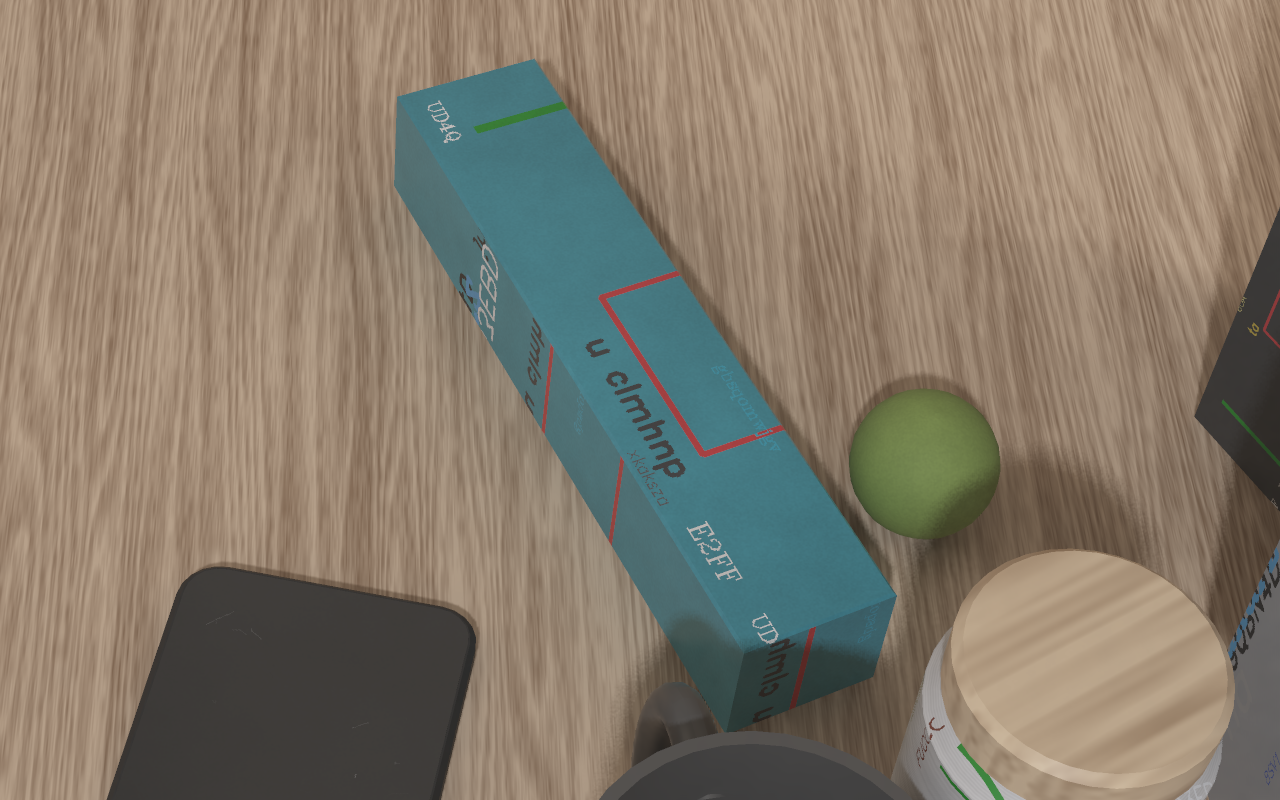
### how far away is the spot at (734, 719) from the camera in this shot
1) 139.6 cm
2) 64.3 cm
2

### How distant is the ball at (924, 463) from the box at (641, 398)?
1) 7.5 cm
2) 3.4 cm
1

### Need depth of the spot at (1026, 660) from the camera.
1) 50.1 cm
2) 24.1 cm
1

